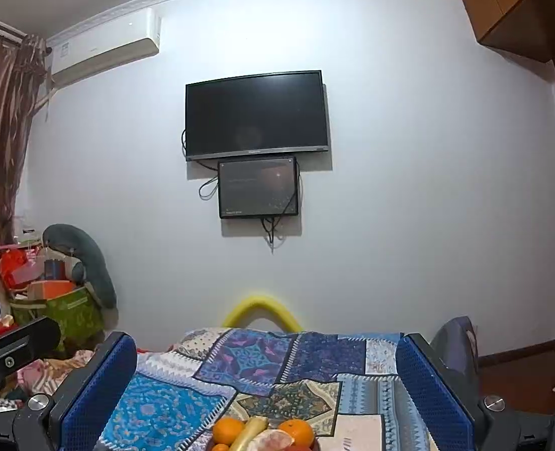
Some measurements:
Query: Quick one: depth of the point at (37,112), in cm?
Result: 169.2 centimetres
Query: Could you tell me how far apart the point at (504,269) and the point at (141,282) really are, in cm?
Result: 212.9 centimetres
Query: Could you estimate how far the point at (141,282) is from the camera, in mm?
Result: 1649 millimetres
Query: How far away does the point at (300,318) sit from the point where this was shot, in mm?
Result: 1580 millimetres
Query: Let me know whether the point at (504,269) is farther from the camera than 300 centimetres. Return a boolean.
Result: false
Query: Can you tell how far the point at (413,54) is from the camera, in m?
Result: 1.456 metres
